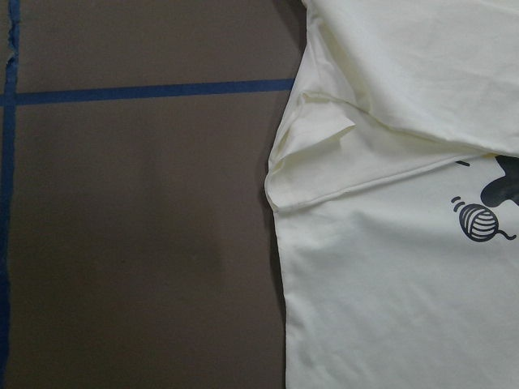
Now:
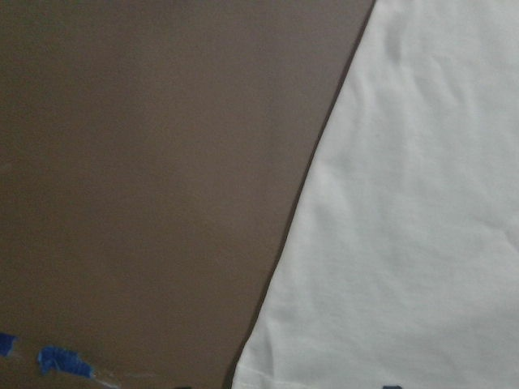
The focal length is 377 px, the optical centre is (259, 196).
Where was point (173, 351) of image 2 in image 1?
out of view
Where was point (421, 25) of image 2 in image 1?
[318, 335]
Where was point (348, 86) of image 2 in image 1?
out of view
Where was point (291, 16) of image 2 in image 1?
[240, 362]
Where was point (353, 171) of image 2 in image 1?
out of view
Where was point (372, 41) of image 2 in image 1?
[294, 358]
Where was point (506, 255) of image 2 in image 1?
out of view
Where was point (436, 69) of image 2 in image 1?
[338, 358]
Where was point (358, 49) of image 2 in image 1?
[287, 366]
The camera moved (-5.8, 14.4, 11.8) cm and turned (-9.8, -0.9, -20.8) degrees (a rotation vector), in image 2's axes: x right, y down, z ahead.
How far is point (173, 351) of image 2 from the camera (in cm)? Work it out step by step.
In image 1: out of view, so can't triangulate
Depth by eye ≈ 17.2 cm
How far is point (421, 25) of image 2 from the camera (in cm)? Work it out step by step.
In image 1: (318, 335)
Lens distortion: small
Corrected for the turn = (318, 335) rotated by (9.8, 0.9, 20.8) degrees = (281, 279)
Disparity in y = 279 − 25 = 254 px
Pixels from centre = 279 − 196 = 83 px
Depth = (focal length × move down − pixels from centre × move ahead) ÷ disparity = (377 × 14.4 − 83 × 11.8) ÷ 254 = (5428.8 − 979.4) ÷ 254 = 4449.4 ÷ 254 = 17.5 cm
